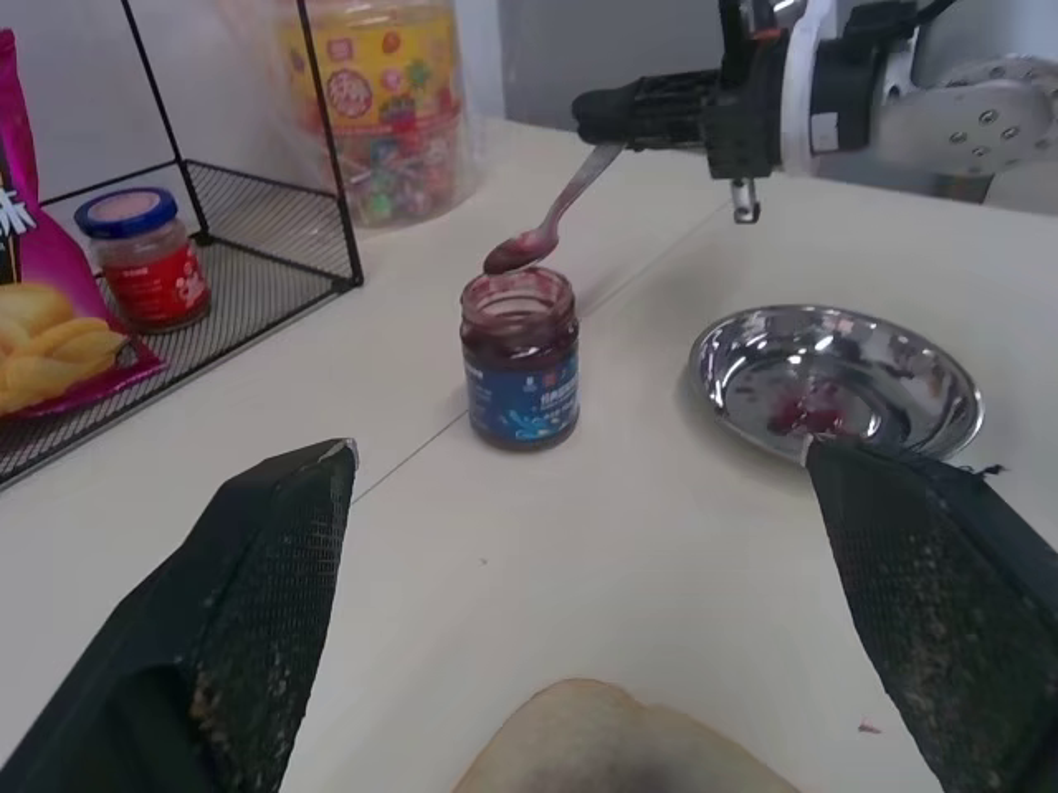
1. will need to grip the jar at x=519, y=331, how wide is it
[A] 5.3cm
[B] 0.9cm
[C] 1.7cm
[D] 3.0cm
A
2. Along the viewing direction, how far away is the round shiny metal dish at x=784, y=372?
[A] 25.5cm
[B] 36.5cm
B
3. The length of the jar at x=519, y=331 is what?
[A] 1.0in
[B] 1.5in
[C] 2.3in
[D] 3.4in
D
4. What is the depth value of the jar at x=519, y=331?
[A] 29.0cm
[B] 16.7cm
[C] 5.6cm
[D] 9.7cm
A
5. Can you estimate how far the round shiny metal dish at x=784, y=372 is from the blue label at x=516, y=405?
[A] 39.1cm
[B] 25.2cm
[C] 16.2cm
C
